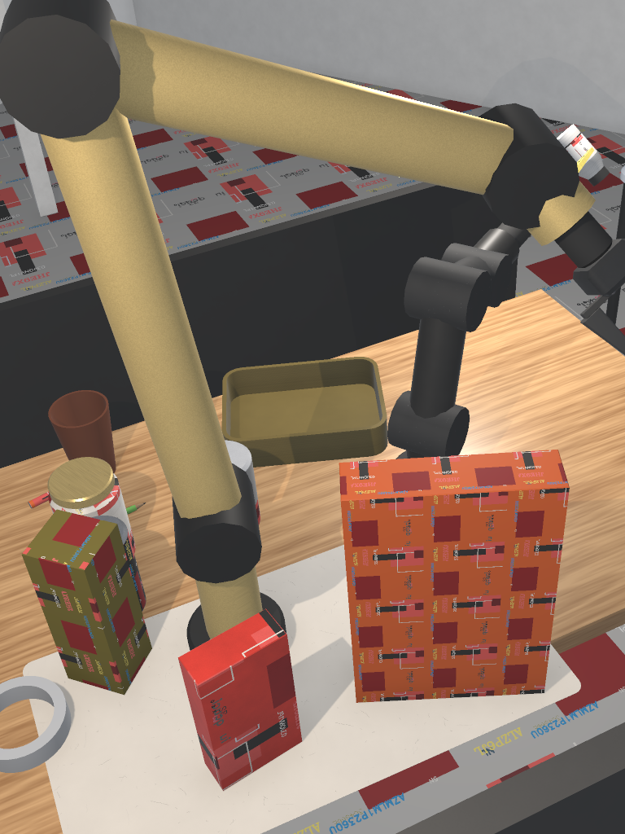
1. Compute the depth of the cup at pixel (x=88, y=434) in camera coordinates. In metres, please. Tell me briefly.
Approximately 1.29 m.
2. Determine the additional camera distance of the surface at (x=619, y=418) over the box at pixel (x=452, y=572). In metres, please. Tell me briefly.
0.45 m behind.
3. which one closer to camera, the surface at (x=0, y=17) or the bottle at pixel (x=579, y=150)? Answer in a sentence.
It's the bottle at pixel (x=579, y=150).
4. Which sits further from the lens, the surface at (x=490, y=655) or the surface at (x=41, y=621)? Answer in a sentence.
The surface at (x=41, y=621) is farther.
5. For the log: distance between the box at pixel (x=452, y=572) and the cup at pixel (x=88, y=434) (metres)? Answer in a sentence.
It's about 0.56 m.
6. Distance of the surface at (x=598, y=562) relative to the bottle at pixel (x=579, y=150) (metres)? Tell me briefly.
Straight line: 0.63 m.
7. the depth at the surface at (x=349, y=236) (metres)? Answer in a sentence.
That's 1.53 m.
